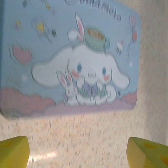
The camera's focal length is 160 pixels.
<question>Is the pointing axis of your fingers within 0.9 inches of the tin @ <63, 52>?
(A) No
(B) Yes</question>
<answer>(A)</answer>
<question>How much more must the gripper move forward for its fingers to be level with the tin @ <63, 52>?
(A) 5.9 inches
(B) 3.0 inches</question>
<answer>(B)</answer>
